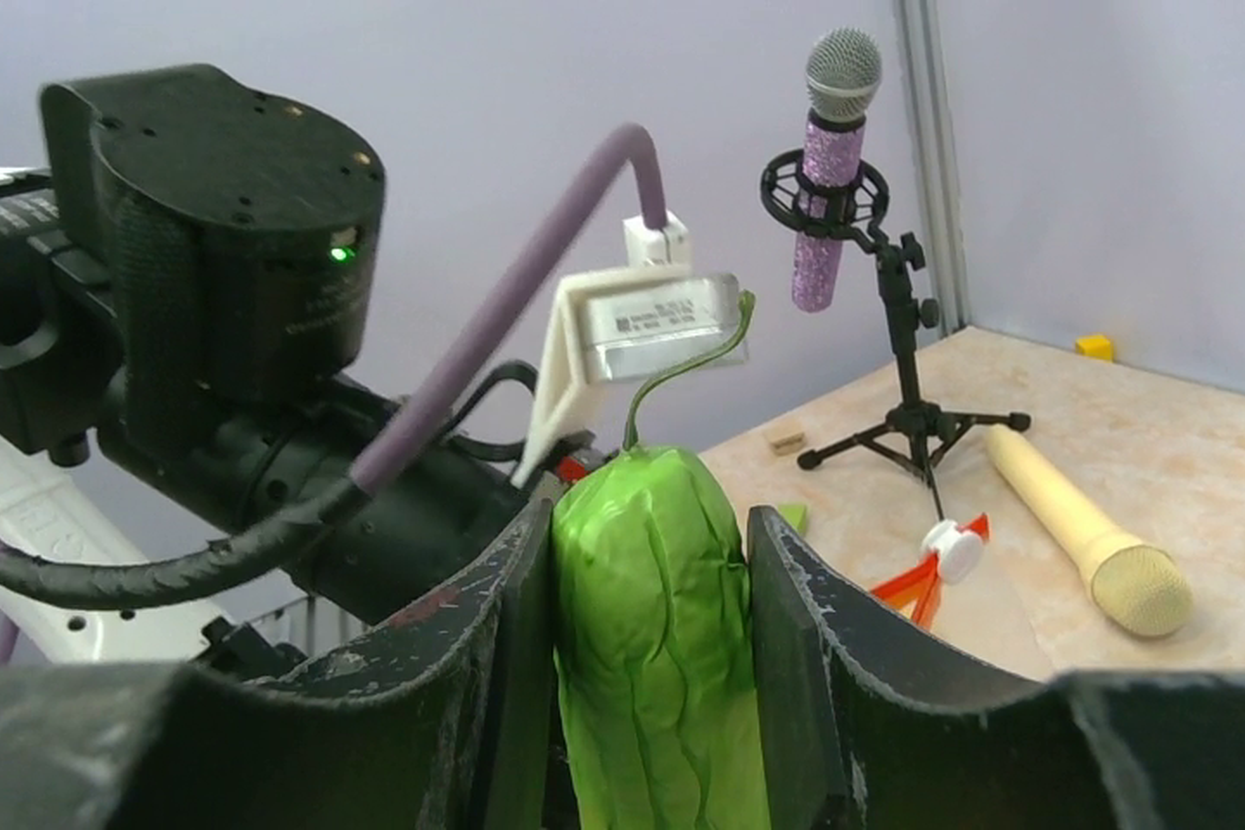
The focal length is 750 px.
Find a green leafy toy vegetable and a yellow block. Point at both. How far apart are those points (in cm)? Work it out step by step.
Green leafy toy vegetable: at (657, 692), depth ~ 11.9 cm
Yellow block: at (1095, 346), depth ~ 73.3 cm
Difference in the image plane ~ 42.8 cm
Depth difference = 73.3 - 11.9 = 61.4 cm
Distance = sqrt(difference in the image plane**2 + depth difference**2) = sqrt(42.8**2 + 61.4**2) = 74.8 cm
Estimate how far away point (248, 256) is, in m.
0.151
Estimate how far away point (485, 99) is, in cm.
64.3
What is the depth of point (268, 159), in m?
0.162
